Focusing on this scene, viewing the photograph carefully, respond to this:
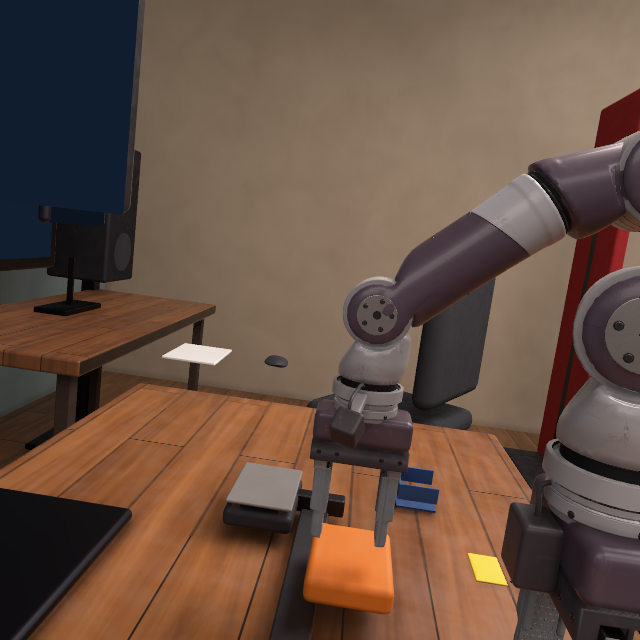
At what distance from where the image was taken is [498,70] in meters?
3.589

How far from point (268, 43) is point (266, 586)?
3712 mm

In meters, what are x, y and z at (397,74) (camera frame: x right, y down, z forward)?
(0.500, -1.583, 3.643)

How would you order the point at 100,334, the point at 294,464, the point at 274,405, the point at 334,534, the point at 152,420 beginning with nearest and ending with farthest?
the point at 334,534
the point at 294,464
the point at 152,420
the point at 274,405
the point at 100,334

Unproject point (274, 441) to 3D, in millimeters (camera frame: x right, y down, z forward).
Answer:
(-87, 232, 1077)

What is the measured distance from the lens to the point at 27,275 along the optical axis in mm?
3053

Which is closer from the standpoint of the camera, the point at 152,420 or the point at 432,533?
the point at 432,533

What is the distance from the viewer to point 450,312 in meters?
1.778

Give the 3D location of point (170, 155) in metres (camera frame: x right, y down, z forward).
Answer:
(-1.014, -1.116, 3.833)

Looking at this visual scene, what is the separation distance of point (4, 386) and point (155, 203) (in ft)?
5.114

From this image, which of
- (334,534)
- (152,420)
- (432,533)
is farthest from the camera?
(152,420)

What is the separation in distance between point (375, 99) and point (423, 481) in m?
3.235

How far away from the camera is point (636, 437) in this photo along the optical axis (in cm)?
26.6

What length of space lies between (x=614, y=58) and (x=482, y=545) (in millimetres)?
3725

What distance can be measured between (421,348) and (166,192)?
8.747 ft

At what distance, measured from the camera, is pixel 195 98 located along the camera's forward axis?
376.8 centimetres

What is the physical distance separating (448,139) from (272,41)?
4.303 feet

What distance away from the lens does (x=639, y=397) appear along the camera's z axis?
27.2 centimetres

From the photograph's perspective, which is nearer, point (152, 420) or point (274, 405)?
point (152, 420)

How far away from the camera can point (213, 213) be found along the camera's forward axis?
3862mm

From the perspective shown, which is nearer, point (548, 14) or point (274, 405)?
point (274, 405)

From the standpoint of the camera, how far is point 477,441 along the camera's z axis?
1.227 metres

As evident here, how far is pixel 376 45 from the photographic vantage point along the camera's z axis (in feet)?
11.908
